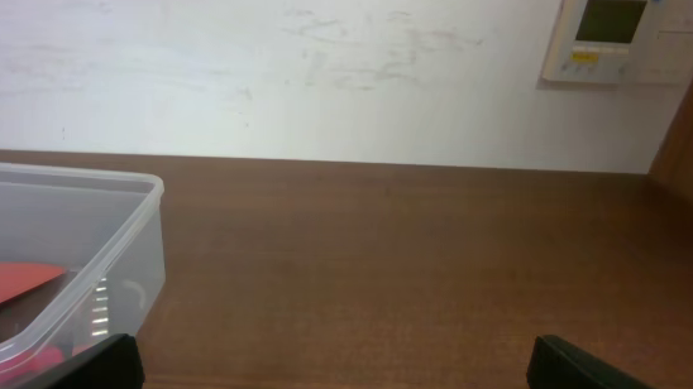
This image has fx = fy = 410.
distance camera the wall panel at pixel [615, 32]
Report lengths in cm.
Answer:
59.2 cm
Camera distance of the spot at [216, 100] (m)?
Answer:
0.586 m
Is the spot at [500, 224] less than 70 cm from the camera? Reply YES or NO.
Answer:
YES
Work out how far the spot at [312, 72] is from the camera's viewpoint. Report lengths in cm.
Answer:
58.3 cm
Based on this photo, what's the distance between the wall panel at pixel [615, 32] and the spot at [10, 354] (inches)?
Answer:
29.0 in
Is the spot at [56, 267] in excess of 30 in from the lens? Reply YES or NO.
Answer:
NO
